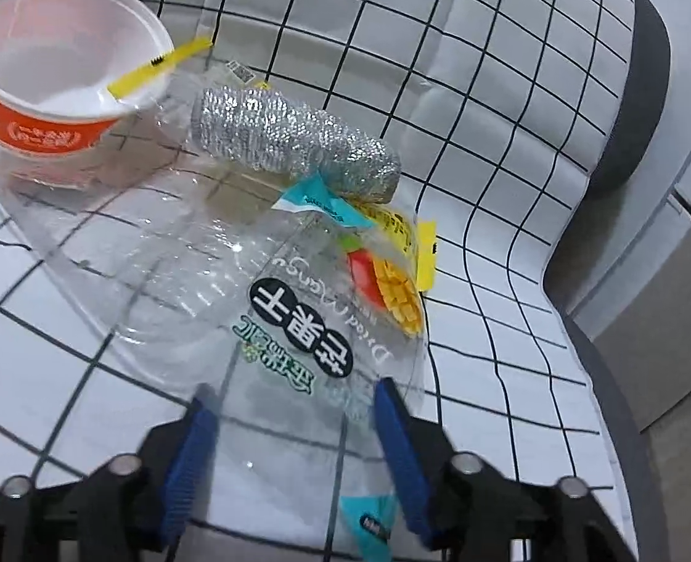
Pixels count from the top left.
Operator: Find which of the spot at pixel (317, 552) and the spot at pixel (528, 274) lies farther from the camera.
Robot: the spot at pixel (528, 274)
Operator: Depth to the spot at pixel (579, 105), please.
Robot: about 24.4 cm
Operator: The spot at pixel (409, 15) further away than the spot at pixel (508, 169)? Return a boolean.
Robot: false
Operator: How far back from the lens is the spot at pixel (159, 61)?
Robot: about 17.8 cm
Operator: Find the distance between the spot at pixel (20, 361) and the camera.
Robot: about 9.2 cm
